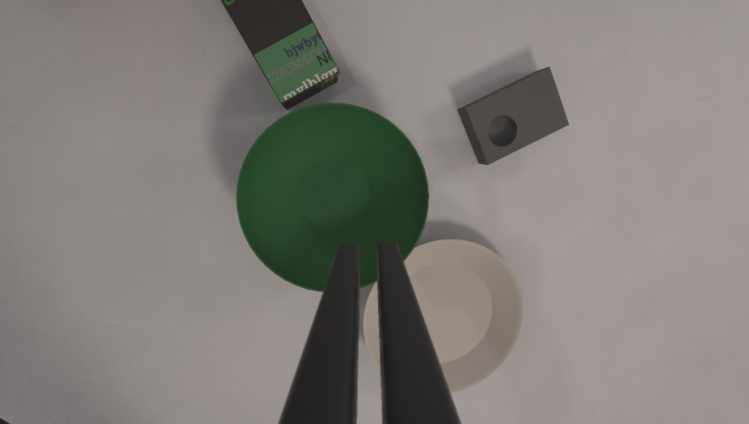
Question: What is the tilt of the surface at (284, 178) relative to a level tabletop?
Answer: 37°

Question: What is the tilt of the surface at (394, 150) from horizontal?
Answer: 52°

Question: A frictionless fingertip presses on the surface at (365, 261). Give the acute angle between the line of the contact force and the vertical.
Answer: 50°

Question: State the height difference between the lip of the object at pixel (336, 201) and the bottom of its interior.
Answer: 44 millimeters

